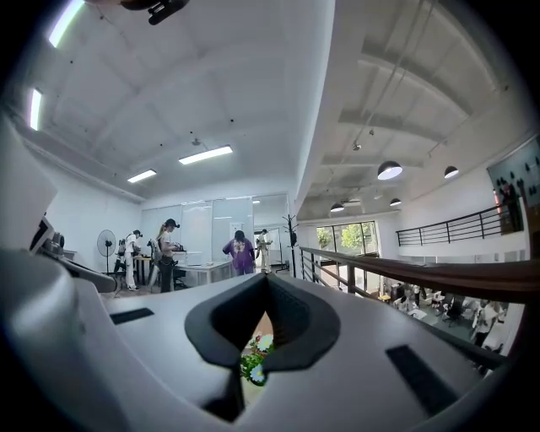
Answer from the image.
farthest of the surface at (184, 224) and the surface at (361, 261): surface at (184, 224)
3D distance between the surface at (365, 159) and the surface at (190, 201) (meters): 5.8
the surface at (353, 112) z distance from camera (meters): 2.1
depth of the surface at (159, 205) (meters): 3.7
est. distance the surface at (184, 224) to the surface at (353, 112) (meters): 5.3
